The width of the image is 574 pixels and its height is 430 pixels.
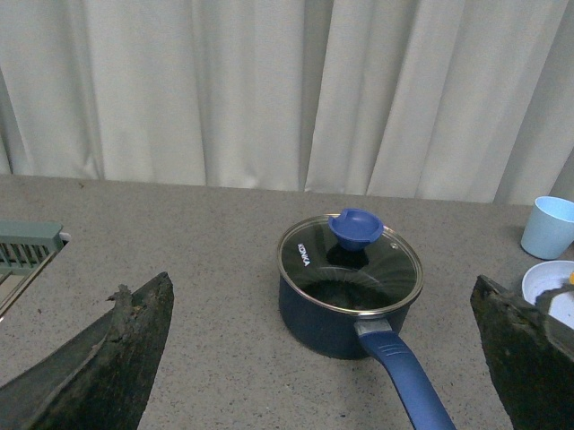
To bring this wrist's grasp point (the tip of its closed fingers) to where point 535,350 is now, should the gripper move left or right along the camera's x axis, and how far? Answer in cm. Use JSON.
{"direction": "right", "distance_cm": 4.4}

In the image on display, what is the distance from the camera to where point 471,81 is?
1.960ft

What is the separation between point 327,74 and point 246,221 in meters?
0.276

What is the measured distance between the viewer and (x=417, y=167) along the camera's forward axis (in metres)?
0.677

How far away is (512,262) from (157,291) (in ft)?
2.056

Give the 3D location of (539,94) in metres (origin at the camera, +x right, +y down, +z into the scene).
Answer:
(0.445, -0.223, 0.624)

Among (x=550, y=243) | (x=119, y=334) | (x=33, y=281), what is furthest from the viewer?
(x=550, y=243)

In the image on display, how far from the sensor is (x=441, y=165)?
0.688 metres

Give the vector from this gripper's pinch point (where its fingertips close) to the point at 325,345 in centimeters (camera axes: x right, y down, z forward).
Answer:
(3.3, 11.4, 28.8)

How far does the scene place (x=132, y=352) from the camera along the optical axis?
0.250ft

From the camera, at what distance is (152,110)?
0.630 m

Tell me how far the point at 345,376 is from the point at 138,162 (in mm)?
546

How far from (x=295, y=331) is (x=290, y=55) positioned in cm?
42.0

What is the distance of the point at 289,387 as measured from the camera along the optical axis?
1.218ft

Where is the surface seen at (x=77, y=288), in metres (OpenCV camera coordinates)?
(-0.279, 0.090, 0.473)

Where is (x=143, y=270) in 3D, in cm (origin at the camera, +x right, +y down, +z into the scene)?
(-20.3, 7.1, 50.4)

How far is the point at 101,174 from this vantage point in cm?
72.3

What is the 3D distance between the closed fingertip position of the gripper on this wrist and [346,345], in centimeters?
30.6

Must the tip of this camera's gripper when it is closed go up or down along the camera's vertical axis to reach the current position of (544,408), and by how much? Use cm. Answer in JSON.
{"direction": "down", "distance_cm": 1.8}

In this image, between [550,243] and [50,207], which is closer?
[550,243]

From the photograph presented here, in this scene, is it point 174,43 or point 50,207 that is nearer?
point 174,43

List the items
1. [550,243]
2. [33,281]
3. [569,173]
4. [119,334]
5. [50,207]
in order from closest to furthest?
[119,334]
[33,281]
[550,243]
[50,207]
[569,173]

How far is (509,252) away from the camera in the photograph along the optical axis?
1.948 feet

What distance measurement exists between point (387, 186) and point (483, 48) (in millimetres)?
277

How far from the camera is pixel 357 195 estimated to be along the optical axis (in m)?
0.720

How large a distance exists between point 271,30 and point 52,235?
1.541 feet

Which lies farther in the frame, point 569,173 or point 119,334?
point 569,173
